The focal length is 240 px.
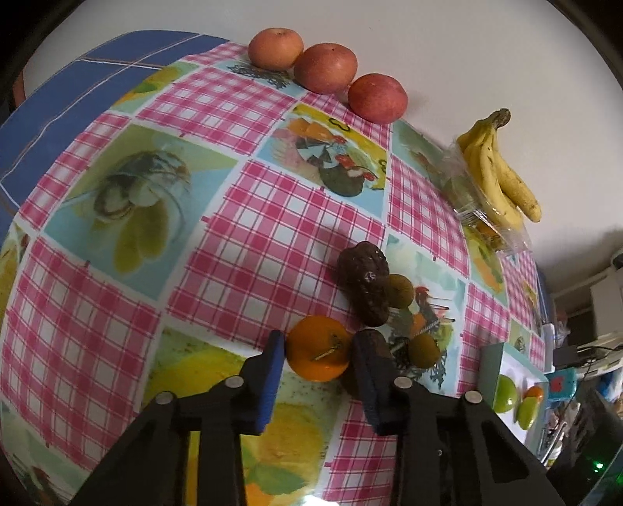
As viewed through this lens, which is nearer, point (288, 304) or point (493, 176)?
point (288, 304)

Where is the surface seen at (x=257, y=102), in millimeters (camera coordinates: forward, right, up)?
(186, -56, 169)

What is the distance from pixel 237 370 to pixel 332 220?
0.12 metres

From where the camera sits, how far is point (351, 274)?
0.14 m

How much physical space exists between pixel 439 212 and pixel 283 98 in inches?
8.57

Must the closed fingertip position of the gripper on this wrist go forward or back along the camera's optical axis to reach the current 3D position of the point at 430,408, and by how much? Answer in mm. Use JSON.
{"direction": "back", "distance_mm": 69}

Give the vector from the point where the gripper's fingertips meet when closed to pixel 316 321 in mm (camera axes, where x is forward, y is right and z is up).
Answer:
(-10, 1, 10)

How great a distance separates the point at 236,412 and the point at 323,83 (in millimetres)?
316

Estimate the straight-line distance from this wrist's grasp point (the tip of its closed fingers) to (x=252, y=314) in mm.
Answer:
38

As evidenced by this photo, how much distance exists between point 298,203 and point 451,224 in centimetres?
19.6

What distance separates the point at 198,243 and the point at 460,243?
26.5 centimetres

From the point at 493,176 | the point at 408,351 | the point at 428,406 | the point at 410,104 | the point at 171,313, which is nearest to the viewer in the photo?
the point at 428,406

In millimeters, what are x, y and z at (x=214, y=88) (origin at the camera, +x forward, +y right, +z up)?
(170, -101, 186)

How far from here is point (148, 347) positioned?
3.96 inches

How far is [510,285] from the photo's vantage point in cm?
29.0

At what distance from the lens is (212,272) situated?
0.13 m

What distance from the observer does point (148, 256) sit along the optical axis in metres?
0.12

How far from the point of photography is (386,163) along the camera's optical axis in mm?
233

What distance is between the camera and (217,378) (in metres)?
0.11

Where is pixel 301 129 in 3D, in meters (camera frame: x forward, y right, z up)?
(0.193, -0.013, 0.134)

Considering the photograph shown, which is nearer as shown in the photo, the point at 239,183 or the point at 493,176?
the point at 239,183

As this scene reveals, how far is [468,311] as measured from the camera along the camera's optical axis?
0.710ft

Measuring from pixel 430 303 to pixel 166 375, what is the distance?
206 mm

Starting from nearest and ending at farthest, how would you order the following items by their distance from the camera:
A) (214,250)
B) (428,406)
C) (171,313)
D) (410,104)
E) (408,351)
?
1. (428,406)
2. (171,313)
3. (214,250)
4. (408,351)
5. (410,104)

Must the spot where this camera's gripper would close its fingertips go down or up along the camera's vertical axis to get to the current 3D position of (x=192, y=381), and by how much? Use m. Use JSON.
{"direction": "down", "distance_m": 0.022}

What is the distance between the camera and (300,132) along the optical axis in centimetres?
19.1
